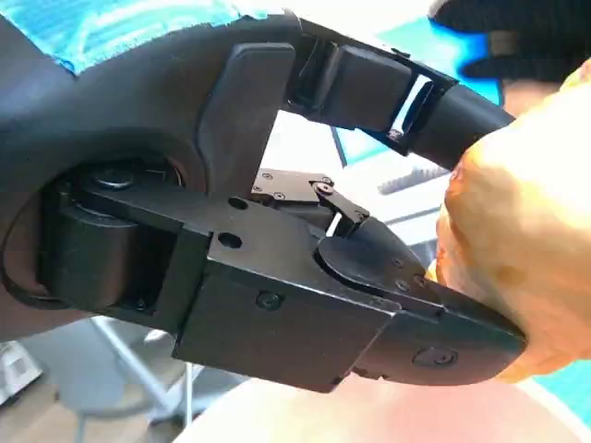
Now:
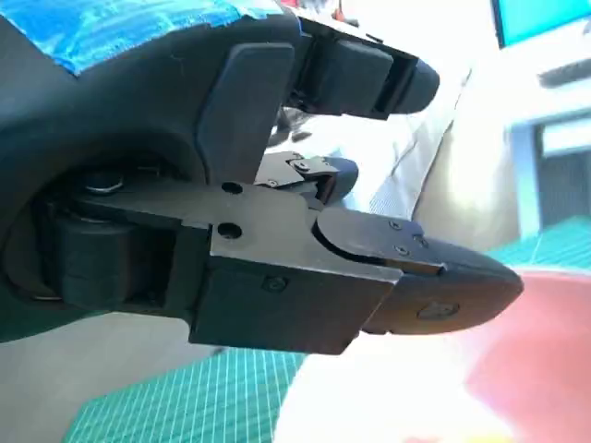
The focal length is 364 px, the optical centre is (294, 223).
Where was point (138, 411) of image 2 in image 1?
out of view
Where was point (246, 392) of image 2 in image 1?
out of view
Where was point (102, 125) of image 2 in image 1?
on the gripper
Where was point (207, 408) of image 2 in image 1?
out of view
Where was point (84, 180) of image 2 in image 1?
on the gripper
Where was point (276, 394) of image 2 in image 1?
out of view
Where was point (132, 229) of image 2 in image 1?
on the gripper
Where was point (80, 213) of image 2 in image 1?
on the gripper
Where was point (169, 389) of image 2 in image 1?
out of view
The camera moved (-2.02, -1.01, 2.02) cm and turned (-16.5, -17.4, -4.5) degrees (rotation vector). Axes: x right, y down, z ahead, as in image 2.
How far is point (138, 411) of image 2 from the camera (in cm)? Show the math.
Same point in image 1: out of view, so can't triangulate
Estimated depth ≈ 34.0 cm
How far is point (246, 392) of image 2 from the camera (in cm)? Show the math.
Same point in image 1: out of view, so can't triangulate
Estimated depth ≈ 32.0 cm
